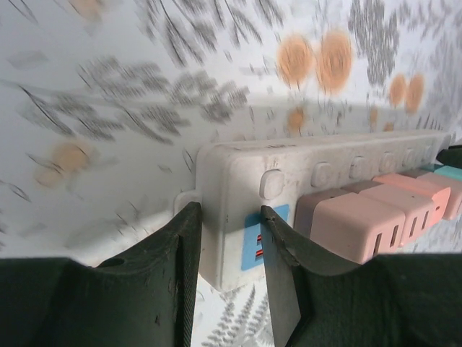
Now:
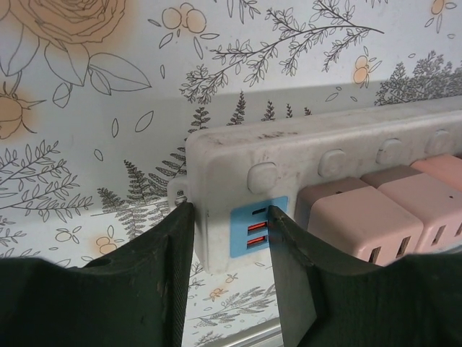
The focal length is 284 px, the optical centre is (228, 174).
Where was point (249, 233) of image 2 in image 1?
moved
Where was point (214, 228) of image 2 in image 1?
moved
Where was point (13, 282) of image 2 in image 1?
on the gripper
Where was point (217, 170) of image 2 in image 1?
moved
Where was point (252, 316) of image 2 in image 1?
out of view
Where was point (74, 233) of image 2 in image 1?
out of view
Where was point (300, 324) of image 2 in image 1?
on the gripper
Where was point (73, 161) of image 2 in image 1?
out of view
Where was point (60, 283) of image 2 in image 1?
on the gripper
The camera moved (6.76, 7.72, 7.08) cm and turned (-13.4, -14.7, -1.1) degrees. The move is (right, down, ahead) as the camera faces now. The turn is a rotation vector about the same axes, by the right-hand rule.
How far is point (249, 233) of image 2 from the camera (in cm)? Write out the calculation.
Match in image 1: it moved, so can't triangulate
Depth by eye ≈ 14.9 cm
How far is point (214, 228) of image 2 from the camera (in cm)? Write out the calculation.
Match in image 1: it moved, so can't triangulate
Depth by eye ≈ 13.8 cm
